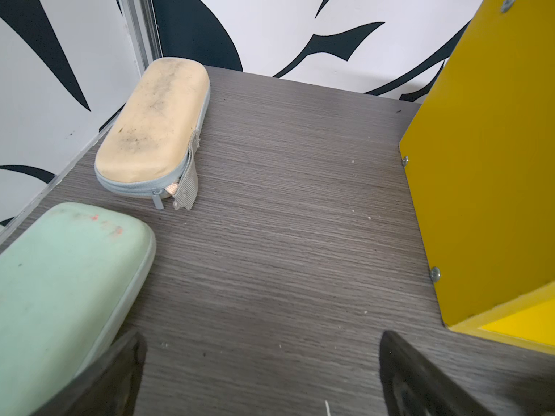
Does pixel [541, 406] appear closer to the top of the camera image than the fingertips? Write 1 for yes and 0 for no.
0.
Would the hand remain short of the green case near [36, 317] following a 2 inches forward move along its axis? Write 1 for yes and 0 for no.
0
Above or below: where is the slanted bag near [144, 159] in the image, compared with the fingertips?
Above.
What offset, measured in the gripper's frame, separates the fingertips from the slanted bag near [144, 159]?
3.4 inches to the left, 1.4 inches up, 4.9 inches forward.
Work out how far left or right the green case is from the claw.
4.1 inches to the left.
